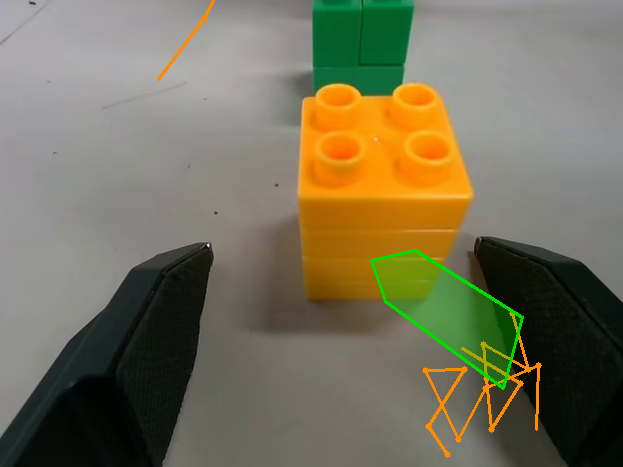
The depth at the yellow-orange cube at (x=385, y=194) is 69 millimetres.
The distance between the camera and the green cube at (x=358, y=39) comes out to 125 millimetres.
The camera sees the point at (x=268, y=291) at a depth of 99 millimetres.
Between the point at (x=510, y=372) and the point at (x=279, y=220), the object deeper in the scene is the point at (x=279, y=220).
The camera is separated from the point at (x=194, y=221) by 113 millimetres.
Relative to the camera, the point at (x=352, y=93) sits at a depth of 83 millimetres.
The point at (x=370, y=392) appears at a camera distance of 84 millimetres.
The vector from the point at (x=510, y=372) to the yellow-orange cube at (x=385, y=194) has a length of 52 millimetres.
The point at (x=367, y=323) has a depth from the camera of 94 millimetres.
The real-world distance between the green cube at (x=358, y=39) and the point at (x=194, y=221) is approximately 79 millimetres.
